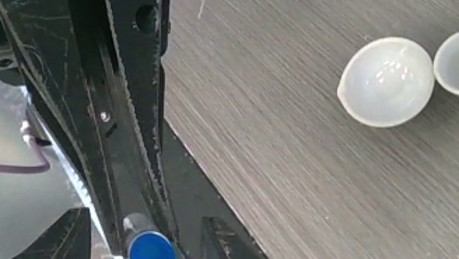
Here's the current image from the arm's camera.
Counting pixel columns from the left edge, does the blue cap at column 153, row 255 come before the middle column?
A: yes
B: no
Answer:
A
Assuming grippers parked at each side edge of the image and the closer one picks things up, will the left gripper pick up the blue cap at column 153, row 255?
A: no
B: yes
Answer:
B
